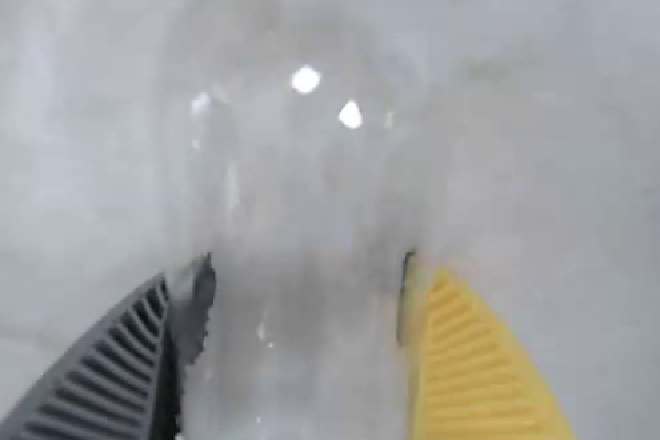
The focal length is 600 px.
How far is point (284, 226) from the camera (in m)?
0.13
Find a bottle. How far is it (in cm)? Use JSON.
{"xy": [314, 55], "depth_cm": 12.1}
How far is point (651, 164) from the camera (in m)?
0.12
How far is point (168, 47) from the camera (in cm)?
11.1
